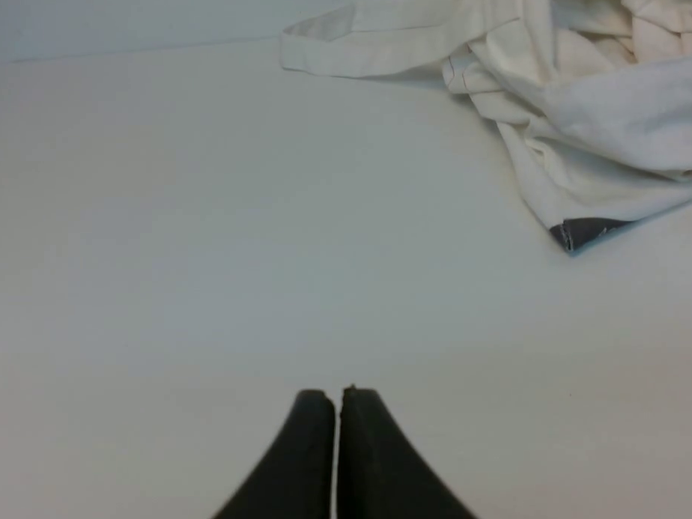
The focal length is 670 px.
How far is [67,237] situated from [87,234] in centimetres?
1.1

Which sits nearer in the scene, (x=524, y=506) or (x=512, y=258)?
(x=524, y=506)

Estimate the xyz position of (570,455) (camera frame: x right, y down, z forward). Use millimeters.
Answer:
(83, 73, 254)

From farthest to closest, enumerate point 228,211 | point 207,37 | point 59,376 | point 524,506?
1. point 207,37
2. point 228,211
3. point 59,376
4. point 524,506

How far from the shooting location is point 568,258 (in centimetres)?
33.3

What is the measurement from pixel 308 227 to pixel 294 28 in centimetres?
22.6

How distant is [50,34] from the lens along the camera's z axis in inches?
20.30

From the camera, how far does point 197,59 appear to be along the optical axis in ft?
1.69

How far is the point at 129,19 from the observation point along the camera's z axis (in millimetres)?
514

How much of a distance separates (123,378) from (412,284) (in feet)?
0.45

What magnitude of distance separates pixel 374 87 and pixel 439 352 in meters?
0.24

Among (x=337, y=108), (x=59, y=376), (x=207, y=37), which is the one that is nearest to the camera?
(x=59, y=376)

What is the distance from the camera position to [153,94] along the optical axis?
1.563 ft

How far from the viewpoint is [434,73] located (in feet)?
1.51

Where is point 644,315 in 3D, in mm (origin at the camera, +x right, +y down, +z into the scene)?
(132, 25, 304)

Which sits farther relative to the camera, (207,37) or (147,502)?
(207,37)

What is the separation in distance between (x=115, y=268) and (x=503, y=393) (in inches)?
7.87

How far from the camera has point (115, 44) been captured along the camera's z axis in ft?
1.73

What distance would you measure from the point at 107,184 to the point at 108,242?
0.181ft

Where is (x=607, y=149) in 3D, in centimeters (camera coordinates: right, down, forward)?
(12.9, -5.4, 34.0)

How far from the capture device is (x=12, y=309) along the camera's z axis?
0.32m

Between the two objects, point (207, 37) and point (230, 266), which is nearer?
point (230, 266)

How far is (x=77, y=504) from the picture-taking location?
24.7 centimetres
